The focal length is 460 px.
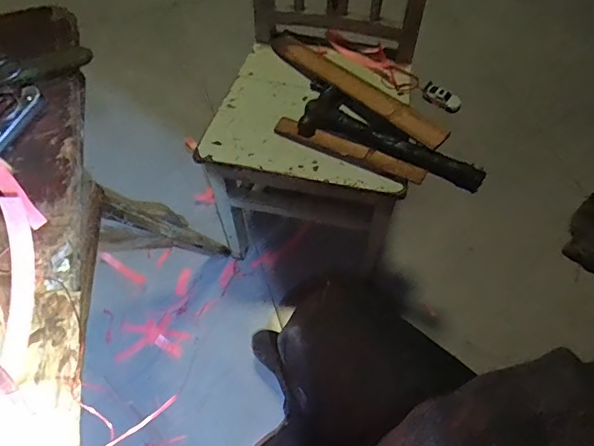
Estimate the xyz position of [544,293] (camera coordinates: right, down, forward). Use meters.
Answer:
(0.528, 0.151, 0.972)

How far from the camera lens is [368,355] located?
0.548 meters

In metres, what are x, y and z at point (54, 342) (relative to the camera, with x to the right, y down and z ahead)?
(-0.197, 0.097, 0.375)

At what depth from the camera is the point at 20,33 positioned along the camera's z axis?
513mm

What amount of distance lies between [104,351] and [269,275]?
37.8cm

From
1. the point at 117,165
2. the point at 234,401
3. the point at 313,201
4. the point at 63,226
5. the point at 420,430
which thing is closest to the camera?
the point at 420,430

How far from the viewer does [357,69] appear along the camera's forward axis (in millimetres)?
818

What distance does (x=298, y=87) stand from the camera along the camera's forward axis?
0.816 m

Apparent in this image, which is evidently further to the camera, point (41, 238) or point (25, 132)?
point (25, 132)

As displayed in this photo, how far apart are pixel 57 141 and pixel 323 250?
655 mm

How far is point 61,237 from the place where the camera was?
420mm

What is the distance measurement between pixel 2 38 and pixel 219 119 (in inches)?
12.80

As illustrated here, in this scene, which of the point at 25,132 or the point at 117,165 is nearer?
the point at 25,132

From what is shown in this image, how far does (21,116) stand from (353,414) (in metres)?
0.492

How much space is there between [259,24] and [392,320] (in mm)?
605

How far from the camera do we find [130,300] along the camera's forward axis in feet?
3.275

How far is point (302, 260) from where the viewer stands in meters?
1.049

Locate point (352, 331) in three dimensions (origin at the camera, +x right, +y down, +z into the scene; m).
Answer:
(0.068, 0.132, 0.554)

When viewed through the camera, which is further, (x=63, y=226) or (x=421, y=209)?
(x=421, y=209)

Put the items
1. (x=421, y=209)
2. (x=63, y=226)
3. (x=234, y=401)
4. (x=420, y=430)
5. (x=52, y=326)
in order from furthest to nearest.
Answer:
(x=421, y=209)
(x=234, y=401)
(x=63, y=226)
(x=52, y=326)
(x=420, y=430)

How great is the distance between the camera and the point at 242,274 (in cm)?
103.9

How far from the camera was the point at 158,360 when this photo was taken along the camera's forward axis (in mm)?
960

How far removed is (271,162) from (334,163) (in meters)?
0.098
